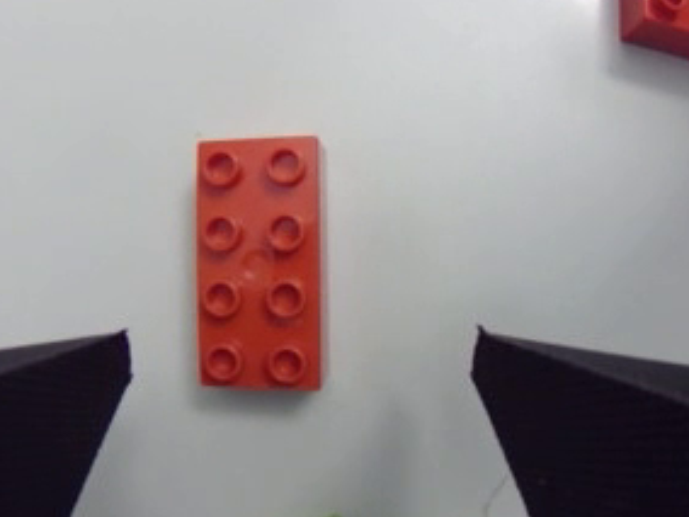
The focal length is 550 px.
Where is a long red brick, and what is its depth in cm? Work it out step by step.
Pixel: (258, 263)
Endpoints: (258, 139), (258, 389)
Apparent size = 389 - 139 = 250 px
Actual size: about 6.2 cm
Depth = focal length * actual size / apparent size = 550 * 6.2 / 250 = 13.6 cm
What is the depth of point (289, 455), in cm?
14.8
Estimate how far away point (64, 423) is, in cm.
8.2
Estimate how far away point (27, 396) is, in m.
0.07
